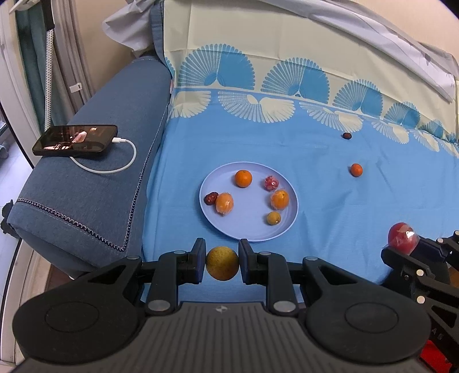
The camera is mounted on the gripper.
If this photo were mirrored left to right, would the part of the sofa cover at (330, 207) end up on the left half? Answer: yes
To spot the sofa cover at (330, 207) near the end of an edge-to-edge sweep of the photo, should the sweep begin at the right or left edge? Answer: left
